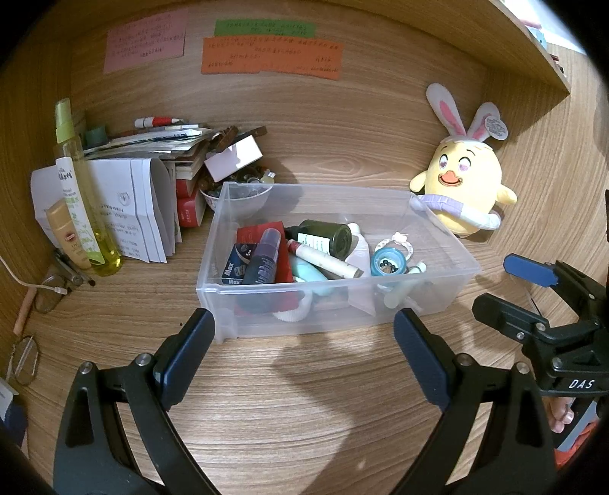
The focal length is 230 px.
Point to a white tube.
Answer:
(327,261)

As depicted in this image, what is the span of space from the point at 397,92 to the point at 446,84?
117mm

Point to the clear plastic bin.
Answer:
[419, 301]

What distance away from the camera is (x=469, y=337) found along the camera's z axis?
0.206m

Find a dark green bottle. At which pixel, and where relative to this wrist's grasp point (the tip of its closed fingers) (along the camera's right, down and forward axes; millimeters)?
(324, 238), offset (21, -42, 111)

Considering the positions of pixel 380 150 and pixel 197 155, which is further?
pixel 380 150

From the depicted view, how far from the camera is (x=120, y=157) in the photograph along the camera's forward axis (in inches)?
7.03

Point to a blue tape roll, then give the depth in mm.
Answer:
(388,263), 255 mm

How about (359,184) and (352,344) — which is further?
(359,184)

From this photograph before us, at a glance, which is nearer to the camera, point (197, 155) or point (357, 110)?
point (197, 155)

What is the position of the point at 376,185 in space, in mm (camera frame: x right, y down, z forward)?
(141, -118, 429)

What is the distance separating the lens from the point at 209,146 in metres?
0.282

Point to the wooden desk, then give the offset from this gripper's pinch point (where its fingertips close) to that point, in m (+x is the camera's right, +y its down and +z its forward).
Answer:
(286, 400), offset (-0.014, 0.087, 0.024)

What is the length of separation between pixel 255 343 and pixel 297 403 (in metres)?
0.066

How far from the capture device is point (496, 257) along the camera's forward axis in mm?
336

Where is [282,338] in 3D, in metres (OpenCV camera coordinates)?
(-0.020, 0.085, 0.201)

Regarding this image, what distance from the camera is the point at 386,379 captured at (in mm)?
174

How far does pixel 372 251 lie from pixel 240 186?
189 millimetres

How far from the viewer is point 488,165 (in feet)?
0.907

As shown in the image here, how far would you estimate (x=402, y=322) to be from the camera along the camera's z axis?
0.102 meters

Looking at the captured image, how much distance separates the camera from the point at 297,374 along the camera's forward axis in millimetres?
174

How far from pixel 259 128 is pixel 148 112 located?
190mm
